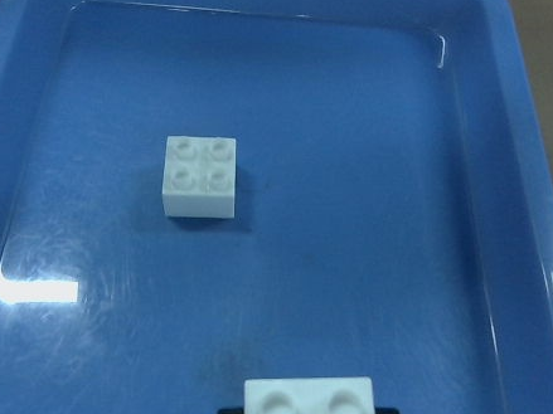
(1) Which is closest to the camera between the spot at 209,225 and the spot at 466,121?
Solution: the spot at 209,225
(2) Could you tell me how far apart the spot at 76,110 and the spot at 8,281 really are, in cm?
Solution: 9.6 cm
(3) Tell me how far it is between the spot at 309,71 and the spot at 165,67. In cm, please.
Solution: 7.8 cm
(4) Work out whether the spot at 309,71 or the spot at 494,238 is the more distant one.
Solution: the spot at 309,71
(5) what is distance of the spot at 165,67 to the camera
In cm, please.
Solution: 31.5 cm
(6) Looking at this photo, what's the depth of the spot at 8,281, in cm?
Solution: 24.5 cm
